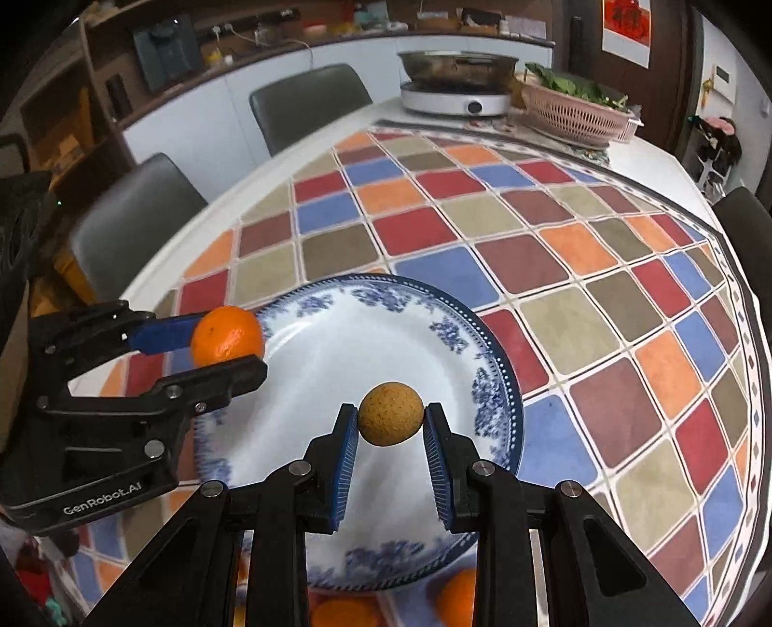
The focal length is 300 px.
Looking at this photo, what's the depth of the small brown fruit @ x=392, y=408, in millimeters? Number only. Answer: 109
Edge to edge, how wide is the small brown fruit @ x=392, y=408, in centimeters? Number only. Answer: 2.5
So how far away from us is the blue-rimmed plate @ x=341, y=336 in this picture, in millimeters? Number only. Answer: 213
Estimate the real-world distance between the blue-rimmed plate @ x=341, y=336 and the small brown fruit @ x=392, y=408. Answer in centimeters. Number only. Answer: 11.2
